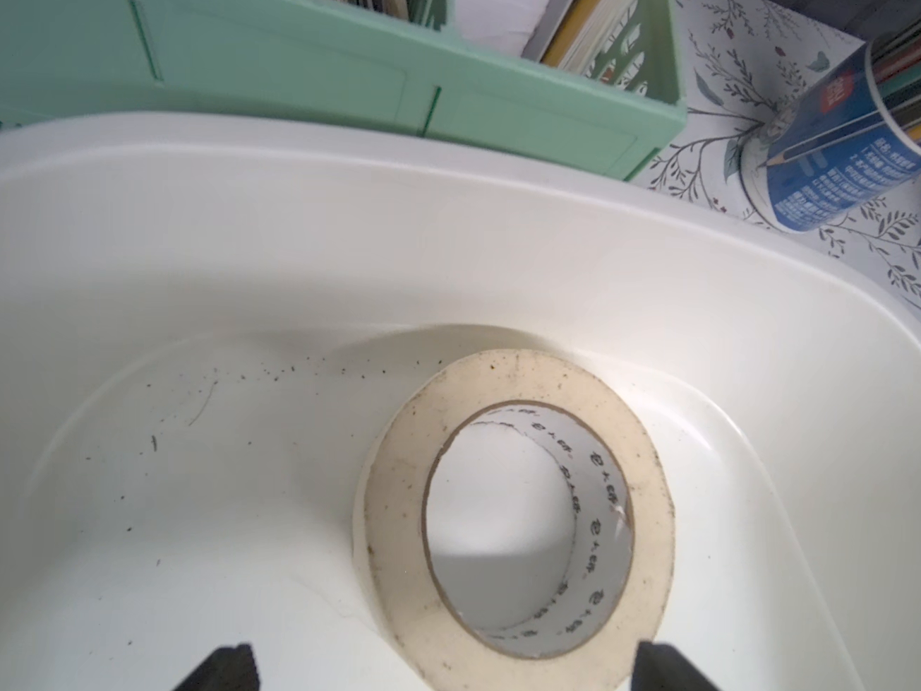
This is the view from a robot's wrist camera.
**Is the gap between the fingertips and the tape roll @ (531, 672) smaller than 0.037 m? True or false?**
False

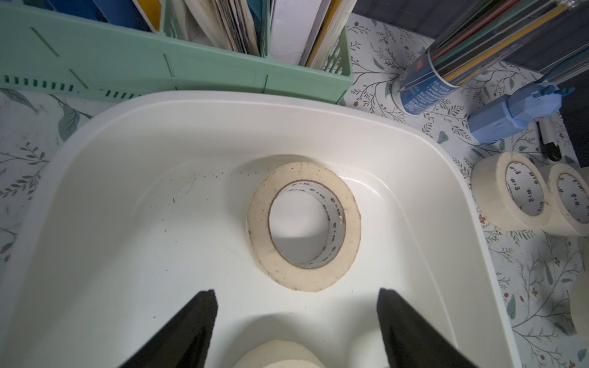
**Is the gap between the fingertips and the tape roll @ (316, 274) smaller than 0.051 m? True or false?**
False

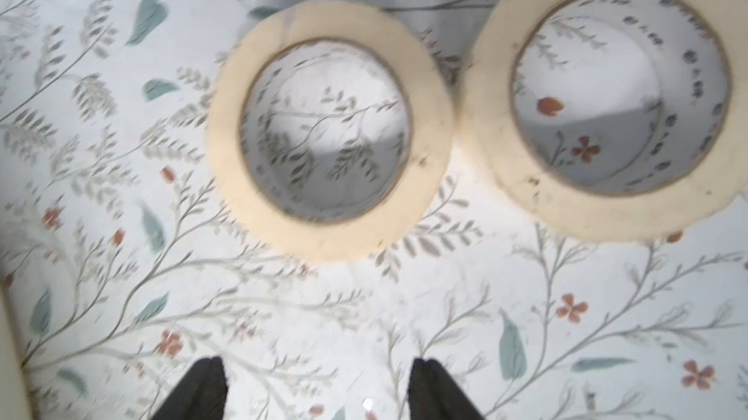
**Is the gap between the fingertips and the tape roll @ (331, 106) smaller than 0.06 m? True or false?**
False

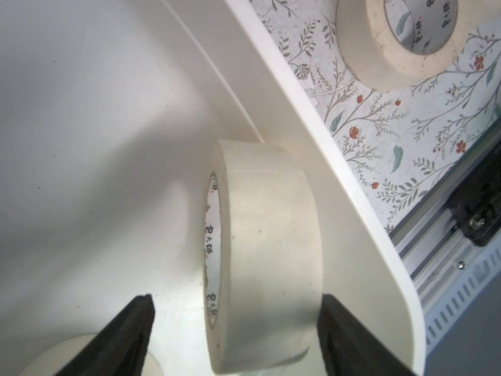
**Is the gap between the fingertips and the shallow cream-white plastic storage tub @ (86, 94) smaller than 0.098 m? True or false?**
False

